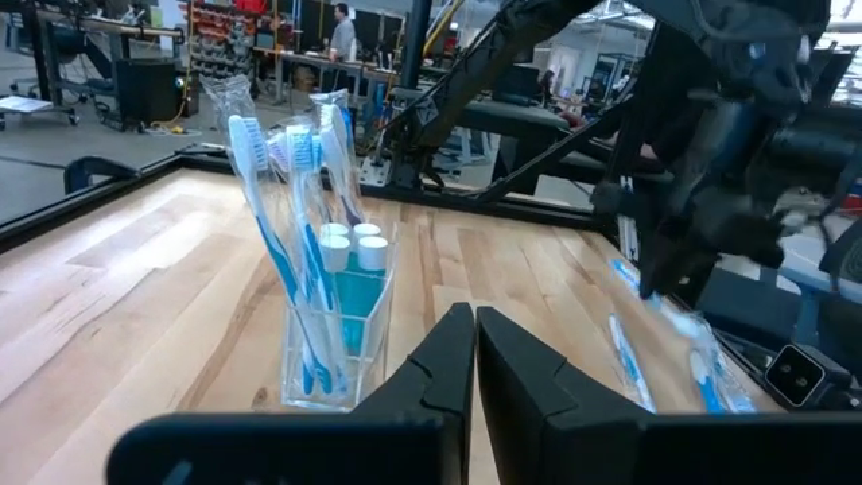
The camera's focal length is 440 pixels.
Operator: Camera distance of the toothbrush at (247, 139)?
Robot: About 22.4 cm.
Operator: In this wrist-cam shot, should you move up or down to point straight at the toothbrush at (247, 139)?
Robot: Up.
Operator: Does aligning the hand with the toothbrush at (247, 139) involve moving right?
Robot: No.
